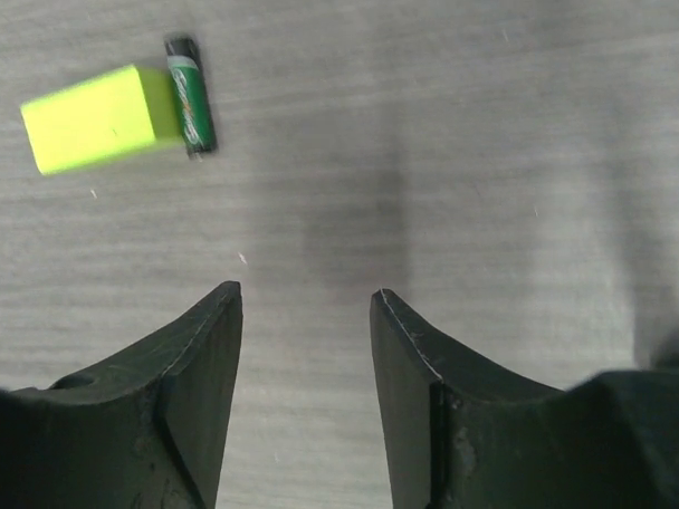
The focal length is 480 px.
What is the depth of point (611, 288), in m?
0.154
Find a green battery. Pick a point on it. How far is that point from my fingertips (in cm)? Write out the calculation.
Where the fingertips would meet: at (304, 297), depth ≈ 14.9 cm
Green battery: at (184, 63), depth ≈ 16.6 cm
Forward = object depth − fingertip depth = 16.6 − 14.9 = 1.7 cm
Right of the fingertips ≈ -4.2 cm
Down from the fingertips ≈ -7.9 cm
Distance = √(forward² + right² + down²) = √(1.7² + (-4.2)² + (-7.9)²) = 9.1 cm
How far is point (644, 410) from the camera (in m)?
0.033
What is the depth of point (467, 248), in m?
0.163
